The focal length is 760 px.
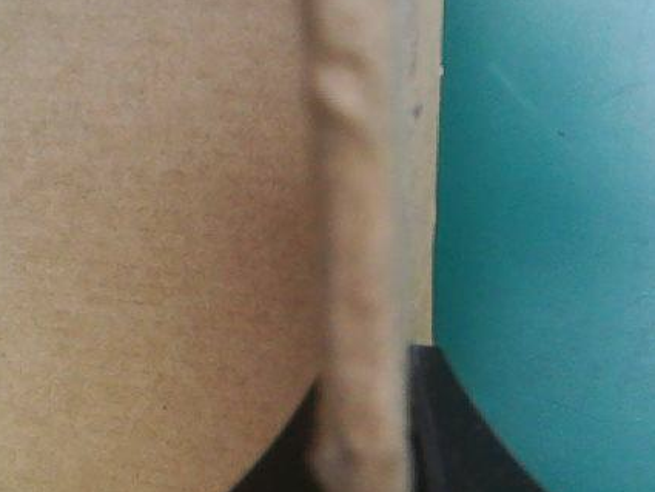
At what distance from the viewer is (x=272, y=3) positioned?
170 mm

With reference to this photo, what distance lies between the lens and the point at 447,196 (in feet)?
0.615

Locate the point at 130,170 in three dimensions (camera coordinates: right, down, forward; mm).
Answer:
(-47, -18, 187)

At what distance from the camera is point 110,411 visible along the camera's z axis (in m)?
0.202

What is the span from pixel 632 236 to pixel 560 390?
0.144 ft

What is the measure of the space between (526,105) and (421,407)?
102 millimetres

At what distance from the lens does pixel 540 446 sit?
19.9cm

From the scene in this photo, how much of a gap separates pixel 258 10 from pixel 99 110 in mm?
46

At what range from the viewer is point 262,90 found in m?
0.175

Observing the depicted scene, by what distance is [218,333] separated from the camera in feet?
0.627

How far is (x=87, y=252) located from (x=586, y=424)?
133 mm

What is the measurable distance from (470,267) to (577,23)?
6.4 cm

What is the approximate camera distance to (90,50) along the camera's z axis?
0.599ft

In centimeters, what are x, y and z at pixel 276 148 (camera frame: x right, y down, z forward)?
(-1.2, -2.3, 17.7)

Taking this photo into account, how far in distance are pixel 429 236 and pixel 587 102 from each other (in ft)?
0.164

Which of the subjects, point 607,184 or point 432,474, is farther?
point 607,184

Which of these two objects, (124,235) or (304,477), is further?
(124,235)

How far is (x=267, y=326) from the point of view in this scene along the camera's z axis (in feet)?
0.614

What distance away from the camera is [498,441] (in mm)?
90

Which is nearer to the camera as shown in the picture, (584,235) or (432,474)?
(432,474)

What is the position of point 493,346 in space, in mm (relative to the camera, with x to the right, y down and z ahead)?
(43, 26, 195)
